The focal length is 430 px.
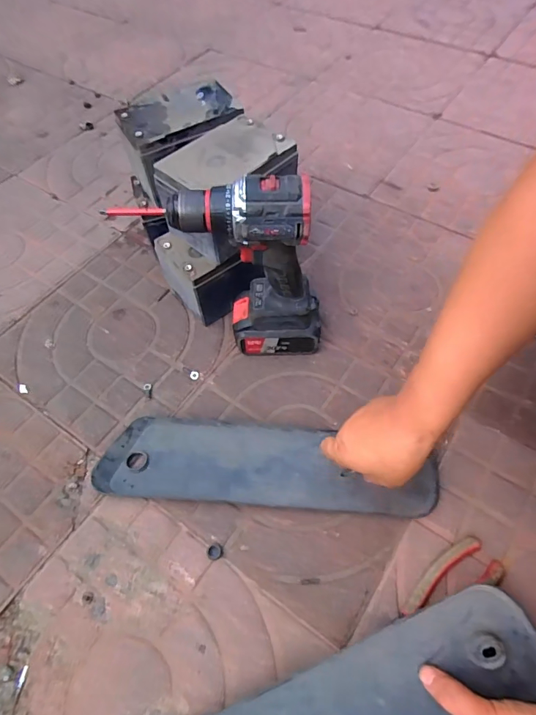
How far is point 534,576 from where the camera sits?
17.24 inches

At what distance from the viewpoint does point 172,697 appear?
1.307ft

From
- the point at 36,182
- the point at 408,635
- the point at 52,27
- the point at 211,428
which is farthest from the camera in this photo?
the point at 52,27

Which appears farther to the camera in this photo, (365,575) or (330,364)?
(330,364)

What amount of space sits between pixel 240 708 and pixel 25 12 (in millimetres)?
1728

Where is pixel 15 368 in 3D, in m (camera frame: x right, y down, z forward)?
(-0.349, 0.016, 0.598)

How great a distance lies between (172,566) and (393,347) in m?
0.383

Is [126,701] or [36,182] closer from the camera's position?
[126,701]

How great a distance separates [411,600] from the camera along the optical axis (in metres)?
0.424

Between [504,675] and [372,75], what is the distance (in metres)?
1.120

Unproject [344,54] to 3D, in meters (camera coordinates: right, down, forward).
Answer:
(0.187, -0.739, 1.056)

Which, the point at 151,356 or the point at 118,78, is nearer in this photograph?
the point at 151,356

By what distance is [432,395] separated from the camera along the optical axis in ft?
1.113

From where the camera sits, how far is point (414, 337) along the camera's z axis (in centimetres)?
60.0

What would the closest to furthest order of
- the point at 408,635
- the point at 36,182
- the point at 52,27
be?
the point at 408,635 → the point at 36,182 → the point at 52,27

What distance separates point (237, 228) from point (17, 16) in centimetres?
139.9

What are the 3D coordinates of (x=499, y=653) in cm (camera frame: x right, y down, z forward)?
(19.2, 24.5, 35.8)

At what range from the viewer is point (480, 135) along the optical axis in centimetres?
86.3

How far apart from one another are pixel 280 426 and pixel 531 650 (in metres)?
0.309

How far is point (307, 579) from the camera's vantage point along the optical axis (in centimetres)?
44.4

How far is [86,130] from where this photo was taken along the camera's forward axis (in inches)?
35.62

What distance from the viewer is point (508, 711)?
317 millimetres

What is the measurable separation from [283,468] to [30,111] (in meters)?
0.967
